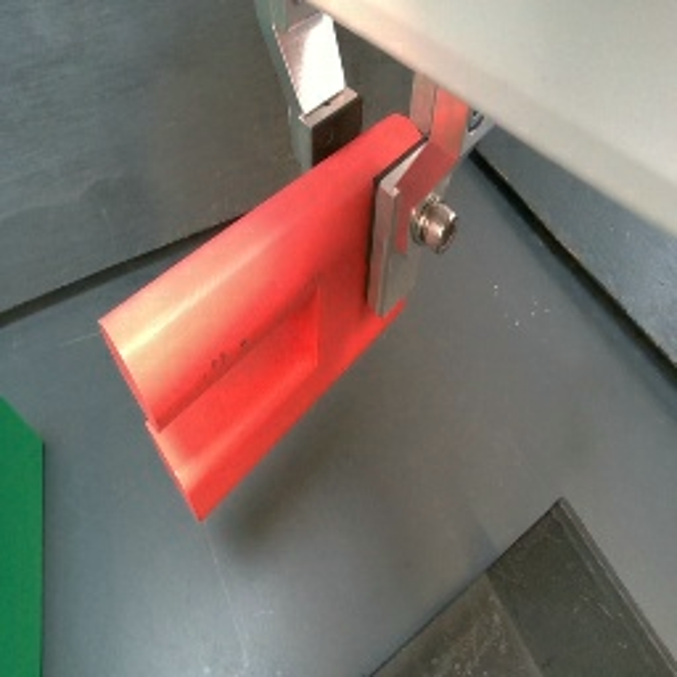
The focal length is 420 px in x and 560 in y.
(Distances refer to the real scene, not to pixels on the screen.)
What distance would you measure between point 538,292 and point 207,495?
0.221m

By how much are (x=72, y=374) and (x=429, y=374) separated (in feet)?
0.638

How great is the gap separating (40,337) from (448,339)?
0.762 feet

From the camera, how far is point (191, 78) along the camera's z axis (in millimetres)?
249

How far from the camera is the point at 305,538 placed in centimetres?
18.8

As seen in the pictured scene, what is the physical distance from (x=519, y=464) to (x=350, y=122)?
151 mm

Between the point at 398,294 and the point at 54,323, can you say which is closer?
the point at 398,294

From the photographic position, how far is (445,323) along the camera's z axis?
0.811ft

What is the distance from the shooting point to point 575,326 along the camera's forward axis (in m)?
0.250

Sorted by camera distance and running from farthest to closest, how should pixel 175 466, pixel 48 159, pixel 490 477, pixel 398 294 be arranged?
pixel 48 159, pixel 490 477, pixel 398 294, pixel 175 466

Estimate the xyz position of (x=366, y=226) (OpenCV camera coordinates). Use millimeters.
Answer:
(12, -29, 137)

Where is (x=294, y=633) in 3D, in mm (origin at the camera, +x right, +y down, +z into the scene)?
(-15, 91, 171)

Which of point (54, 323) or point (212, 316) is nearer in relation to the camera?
point (212, 316)

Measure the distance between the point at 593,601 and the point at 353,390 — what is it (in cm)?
12.4

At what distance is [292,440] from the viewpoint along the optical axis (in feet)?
0.688

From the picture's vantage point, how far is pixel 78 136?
0.758ft

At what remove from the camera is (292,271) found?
118mm

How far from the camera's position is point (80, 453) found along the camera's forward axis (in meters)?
0.202

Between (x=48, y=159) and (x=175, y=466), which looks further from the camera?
(x=48, y=159)

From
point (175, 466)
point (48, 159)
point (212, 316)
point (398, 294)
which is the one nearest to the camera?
point (212, 316)

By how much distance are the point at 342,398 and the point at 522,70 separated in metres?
0.172

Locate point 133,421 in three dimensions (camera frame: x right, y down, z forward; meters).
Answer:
(-0.101, 0.031, 0.211)

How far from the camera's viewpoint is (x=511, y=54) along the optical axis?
2.36 inches
